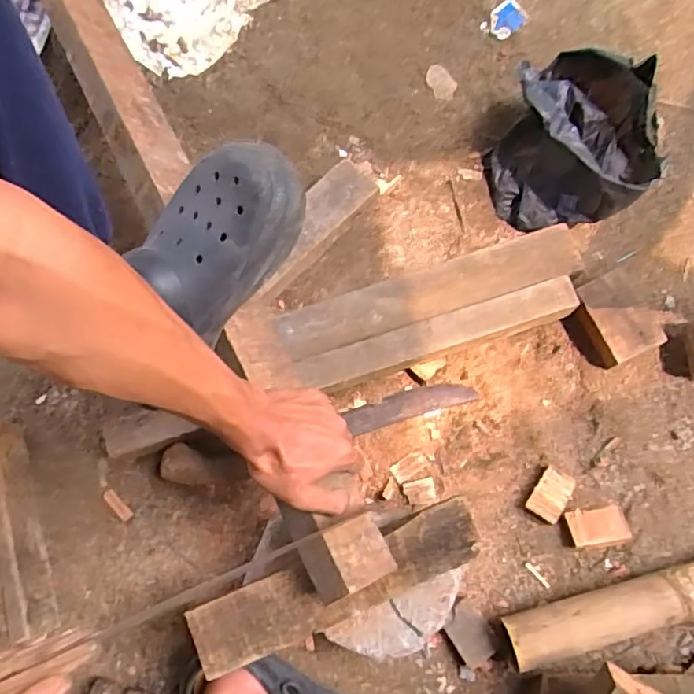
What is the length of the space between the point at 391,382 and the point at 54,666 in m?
0.475

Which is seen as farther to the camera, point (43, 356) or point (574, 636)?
point (574, 636)

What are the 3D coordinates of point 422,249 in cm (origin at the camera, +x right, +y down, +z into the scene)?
(9.3, -12.1, 72.5)

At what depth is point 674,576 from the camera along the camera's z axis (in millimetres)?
581

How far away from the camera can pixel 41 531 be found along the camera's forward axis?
0.650 meters

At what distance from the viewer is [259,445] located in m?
0.458

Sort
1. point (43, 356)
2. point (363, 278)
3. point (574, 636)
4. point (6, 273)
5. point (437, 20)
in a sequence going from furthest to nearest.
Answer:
point (437, 20)
point (363, 278)
point (574, 636)
point (43, 356)
point (6, 273)

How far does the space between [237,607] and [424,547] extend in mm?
179

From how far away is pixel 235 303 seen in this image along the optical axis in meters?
0.525

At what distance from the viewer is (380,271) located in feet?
2.346

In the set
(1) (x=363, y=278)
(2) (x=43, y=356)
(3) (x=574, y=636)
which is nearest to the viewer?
(2) (x=43, y=356)

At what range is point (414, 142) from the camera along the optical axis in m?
0.757

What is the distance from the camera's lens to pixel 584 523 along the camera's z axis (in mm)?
629

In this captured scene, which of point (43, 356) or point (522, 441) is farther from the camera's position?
point (522, 441)

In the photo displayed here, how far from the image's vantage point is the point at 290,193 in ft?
1.643

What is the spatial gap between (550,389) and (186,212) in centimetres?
45.2

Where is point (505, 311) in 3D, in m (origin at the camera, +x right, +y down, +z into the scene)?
(0.173, -0.039, 0.635)

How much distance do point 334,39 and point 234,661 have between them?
761mm

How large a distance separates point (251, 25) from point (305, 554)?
69.7 cm

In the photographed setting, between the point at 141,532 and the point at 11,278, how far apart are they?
0.465 metres

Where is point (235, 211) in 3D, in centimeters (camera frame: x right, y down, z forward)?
(-9.4, -11.4, 49.0)

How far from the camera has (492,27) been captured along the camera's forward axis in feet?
2.557

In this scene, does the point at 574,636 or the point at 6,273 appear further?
the point at 574,636
